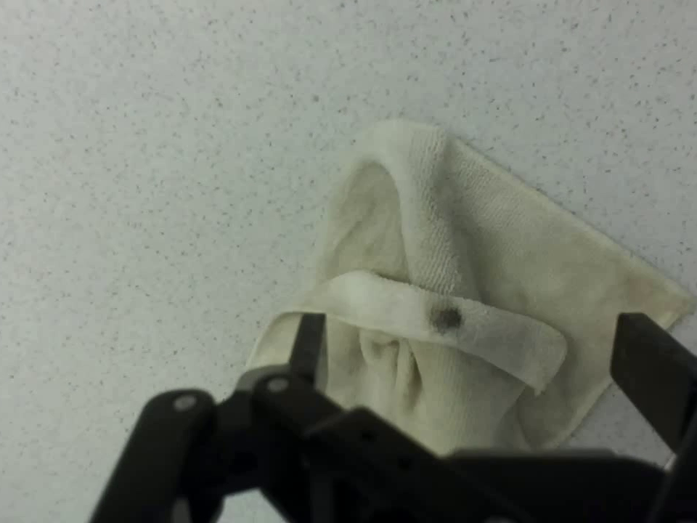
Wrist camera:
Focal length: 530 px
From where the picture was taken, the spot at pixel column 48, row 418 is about 33.7 cm away.
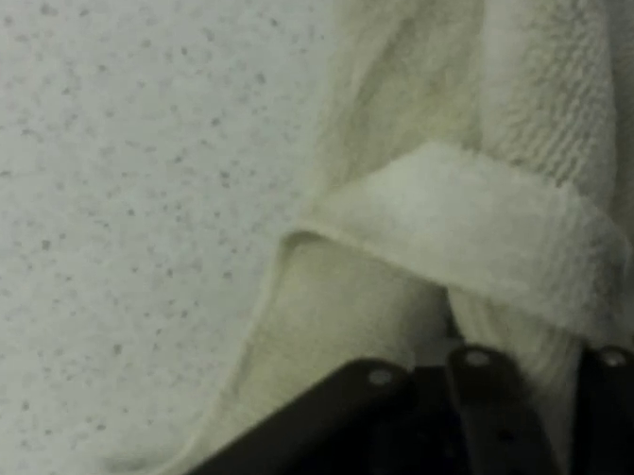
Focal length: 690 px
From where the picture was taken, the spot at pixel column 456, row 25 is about 15.3 cm away.
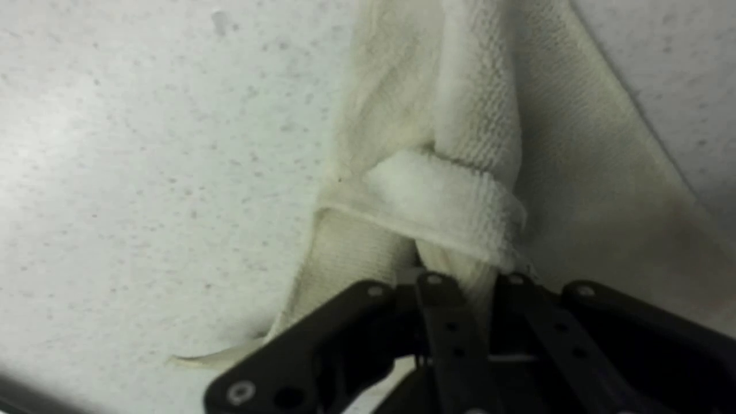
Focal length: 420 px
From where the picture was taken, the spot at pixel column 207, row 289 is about 20.2 cm away.
